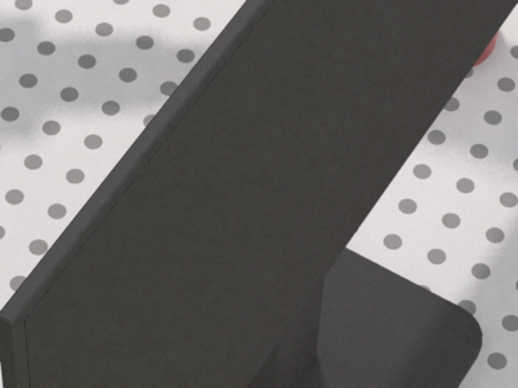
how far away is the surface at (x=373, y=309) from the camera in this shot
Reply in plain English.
The surface at (x=373, y=309) appears at a camera distance of 1.61 m.
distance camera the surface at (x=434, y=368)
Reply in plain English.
Along the camera's viewing axis, the surface at (x=434, y=368) is 1.59 m out.
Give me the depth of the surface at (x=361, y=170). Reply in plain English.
Measured from the camera, the surface at (x=361, y=170) is 1.43 m away.
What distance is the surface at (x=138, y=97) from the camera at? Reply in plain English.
Measured from the camera, the surface at (x=138, y=97) is 1.72 m away.
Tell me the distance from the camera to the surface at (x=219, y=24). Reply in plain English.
In this image, the depth of the surface at (x=219, y=24) is roughly 1.76 m.
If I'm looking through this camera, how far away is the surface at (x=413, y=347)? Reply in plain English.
The depth of the surface at (x=413, y=347) is 1.60 m.
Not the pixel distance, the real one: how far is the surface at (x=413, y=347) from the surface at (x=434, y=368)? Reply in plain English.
The surface at (x=413, y=347) and the surface at (x=434, y=368) sit about 0.02 m from each other.
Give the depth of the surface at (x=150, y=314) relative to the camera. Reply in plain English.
In this image, the depth of the surface at (x=150, y=314) is roughly 1.19 m.
